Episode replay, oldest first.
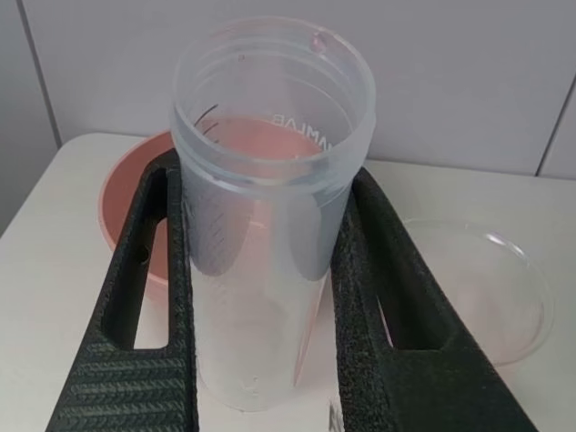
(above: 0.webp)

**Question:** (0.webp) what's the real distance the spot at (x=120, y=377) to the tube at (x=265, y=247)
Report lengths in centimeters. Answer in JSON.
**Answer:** {"estimate_cm": 4}

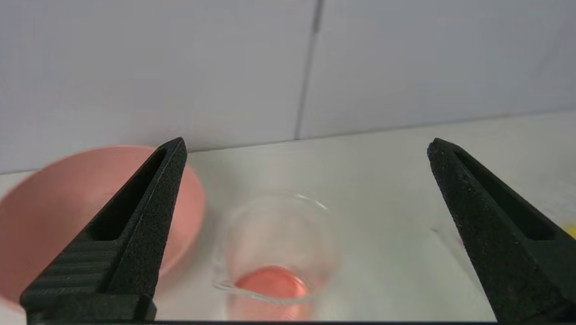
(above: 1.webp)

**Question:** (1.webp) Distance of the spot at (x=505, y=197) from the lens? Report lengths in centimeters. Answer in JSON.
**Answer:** {"estimate_cm": 9}

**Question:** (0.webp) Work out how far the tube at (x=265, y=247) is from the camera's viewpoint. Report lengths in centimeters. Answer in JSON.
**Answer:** {"estimate_cm": 11}

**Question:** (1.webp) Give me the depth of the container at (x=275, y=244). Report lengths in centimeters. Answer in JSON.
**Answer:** {"estimate_cm": 31}

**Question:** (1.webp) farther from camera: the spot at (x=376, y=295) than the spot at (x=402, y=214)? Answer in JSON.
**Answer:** {"estimate": false}

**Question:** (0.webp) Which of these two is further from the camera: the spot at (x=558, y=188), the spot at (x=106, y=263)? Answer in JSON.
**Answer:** {"estimate": "spot at (x=558, y=188)"}

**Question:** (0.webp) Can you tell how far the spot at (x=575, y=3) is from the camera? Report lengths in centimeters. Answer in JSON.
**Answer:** {"estimate_cm": 38}

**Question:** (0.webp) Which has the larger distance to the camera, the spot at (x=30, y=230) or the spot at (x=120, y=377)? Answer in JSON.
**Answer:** {"estimate": "spot at (x=30, y=230)"}

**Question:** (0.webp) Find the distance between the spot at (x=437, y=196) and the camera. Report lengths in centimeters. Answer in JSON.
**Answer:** {"estimate_cm": 46}

